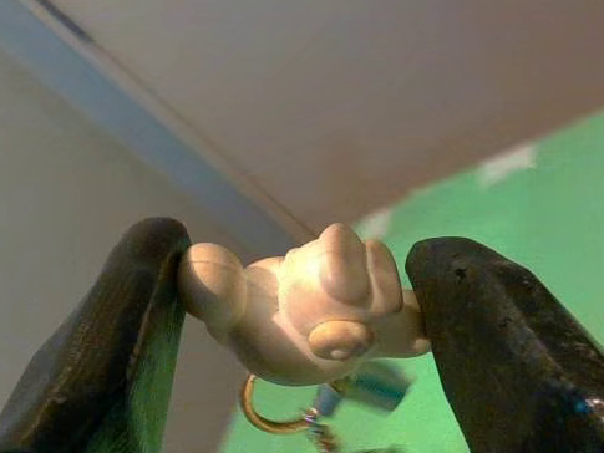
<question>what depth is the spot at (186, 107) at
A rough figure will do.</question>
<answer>Roughly 89 cm.</answer>
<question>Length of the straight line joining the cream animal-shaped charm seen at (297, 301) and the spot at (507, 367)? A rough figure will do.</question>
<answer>Roughly 4 cm.</answer>
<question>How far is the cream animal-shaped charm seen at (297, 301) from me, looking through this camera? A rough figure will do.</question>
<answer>Roughly 9 cm.</answer>
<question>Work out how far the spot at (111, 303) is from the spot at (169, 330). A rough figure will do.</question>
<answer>Roughly 2 cm.</answer>
